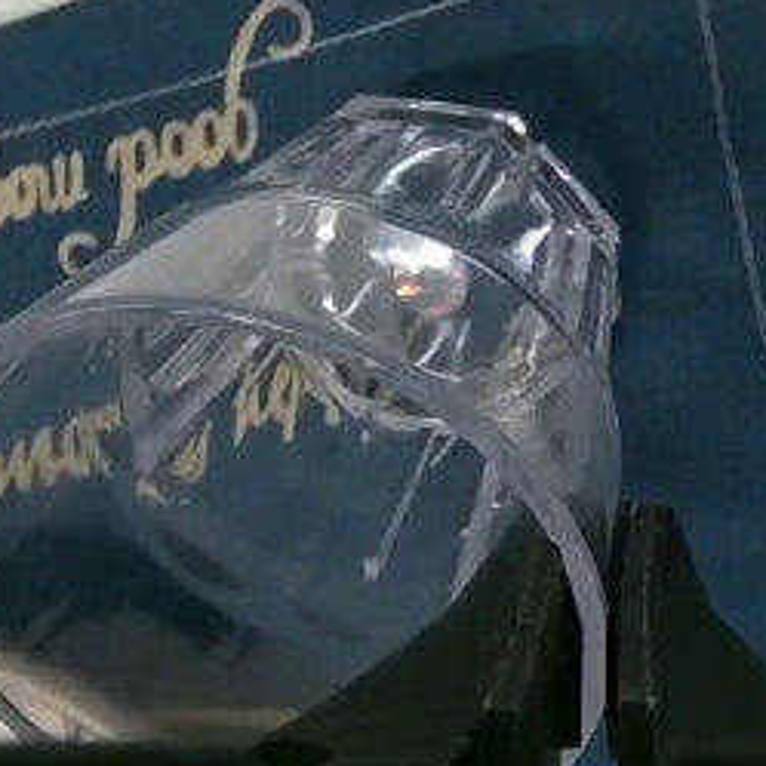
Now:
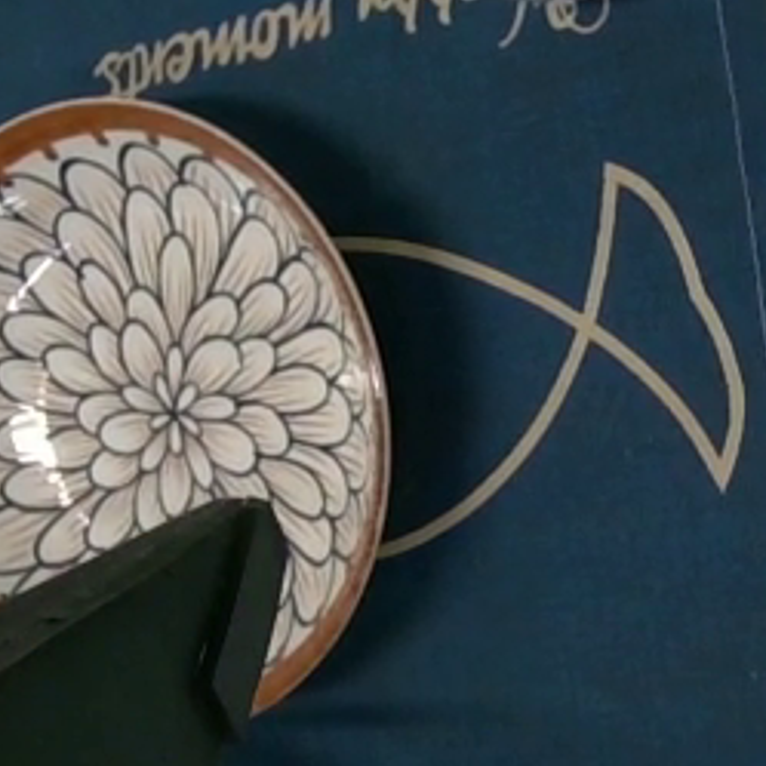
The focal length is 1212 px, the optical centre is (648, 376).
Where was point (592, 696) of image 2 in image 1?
out of view
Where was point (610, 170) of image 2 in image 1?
hidden
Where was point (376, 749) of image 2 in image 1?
out of view
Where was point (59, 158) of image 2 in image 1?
out of view
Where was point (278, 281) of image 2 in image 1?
out of view
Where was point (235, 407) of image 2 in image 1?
out of view
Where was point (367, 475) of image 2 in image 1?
out of view
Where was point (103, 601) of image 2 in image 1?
on the gripper
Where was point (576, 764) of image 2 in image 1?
out of view
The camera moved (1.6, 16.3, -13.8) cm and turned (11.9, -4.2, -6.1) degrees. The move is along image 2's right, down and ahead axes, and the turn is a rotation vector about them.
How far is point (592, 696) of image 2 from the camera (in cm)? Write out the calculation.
Same point in image 1: out of view, so can't triangulate
Depth by eye: about 37.6 cm
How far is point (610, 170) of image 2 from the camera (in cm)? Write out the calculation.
Same point in image 1: hidden, so can't triangulate
Depth by eye: about 35.6 cm
